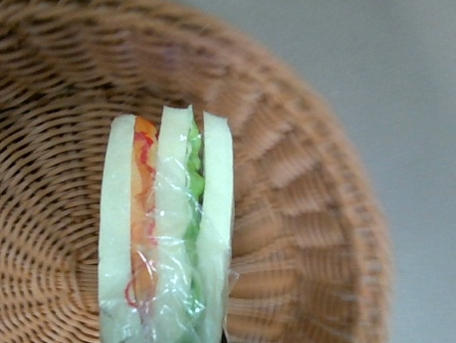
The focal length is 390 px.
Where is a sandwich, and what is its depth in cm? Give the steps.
Position in the image: (166, 212)
Opposite edges: (99, 269), (228, 274)
Apparent span = √((228 - 99)² + (274 - 269)²) = 129 px
Real span ≈ 4.1 cm
Depth = focal length × real span / apparent span = 390 × 4.1 / 129 = 12.4 cm
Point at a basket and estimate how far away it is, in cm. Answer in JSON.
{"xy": [20, 73], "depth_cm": 19.2}
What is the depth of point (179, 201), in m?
0.128
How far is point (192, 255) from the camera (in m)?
0.125
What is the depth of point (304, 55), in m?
0.221
